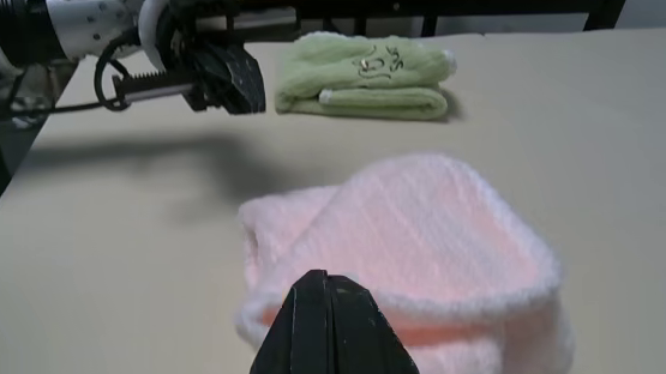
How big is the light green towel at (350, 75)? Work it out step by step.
True size ≈ 16.4 cm
Opposite edges: (281, 71), (441, 81)
Apparent size = √((441 - 281)² + (81 - 71)²) = 160 px
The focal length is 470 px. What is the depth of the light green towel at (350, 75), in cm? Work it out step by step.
Distance from the camera = focal length · true size / apparent size = 470 · 16.4 / 160 = 48.2 cm
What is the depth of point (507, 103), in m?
0.511
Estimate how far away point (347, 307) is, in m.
0.105
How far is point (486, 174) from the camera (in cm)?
38.2
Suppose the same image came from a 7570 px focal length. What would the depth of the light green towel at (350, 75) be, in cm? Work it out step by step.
Distance from the camera = focal length · true size / apparent size = 7570 · 16.4 / 160 = 775.9 cm
